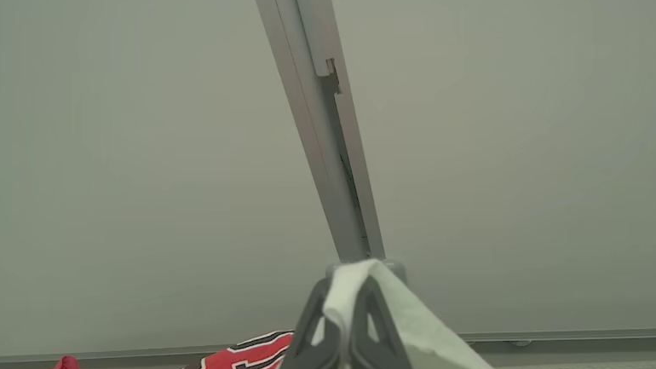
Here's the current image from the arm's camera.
<question>How far into the scene is the surface at [392, 203], counting from the camera in millimetres?</question>
<answer>~508 mm</answer>
<question>I want to know how far the surface at [37, 9] is from the camera. In millimetres, please.</question>
<answer>~489 mm</answer>
<question>At what distance from the camera does the surface at [460, 198] appear in millimetres?</question>
<answer>~482 mm</answer>
